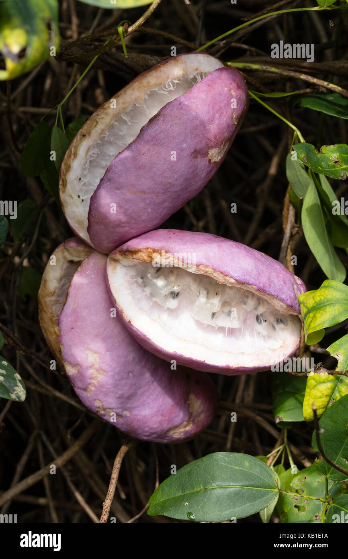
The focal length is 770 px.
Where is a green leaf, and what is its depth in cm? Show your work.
Location: (215, 489)
Opposite edges: (148, 501), (276, 478)
Size in the image = √((276 - 148)² + (501 - 478)²) = 130 px
Physical size ≈ 5.0 cm
Distance from the camera = focal length · physical size / size in the image = 770 · 5.0 / 130 = 29.6 cm
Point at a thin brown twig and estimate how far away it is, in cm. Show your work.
Location: (114, 481)
Opposite edges: (101, 522), (129, 439)
Size in the image = √((129 - 101)² + (522 - 439)²) = 88 px
Physical size ≈ 3.8 cm
Distance from the camera = focal length · physical size / size in the image = 770 · 3.8 / 88 = 33.2 cm
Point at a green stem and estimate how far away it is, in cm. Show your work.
Location: (82, 75)
Opposite edges: (59, 106), (112, 35)
Size in the image = √((112 - 59)² + (106 - 35)²) = 89 px
Physical size ≈ 3.7 cm
Distance from the camera = focal length · physical size / size in the image = 770 · 3.7 / 89 = 32.0 cm
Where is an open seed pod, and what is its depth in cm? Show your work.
Location: (115, 356)
Opposite edges: (45, 269), (184, 440)
Size in the image = √((184 - 45)² + (440 - 269)²) = 220 px
Physical size ≈ 9.1 cm
Distance from the camera = focal length · physical size / size in the image = 770 · 9.1 / 220 = 31.9 cm
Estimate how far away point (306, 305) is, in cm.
29.6
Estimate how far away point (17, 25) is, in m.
0.226
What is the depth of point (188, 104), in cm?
28.8
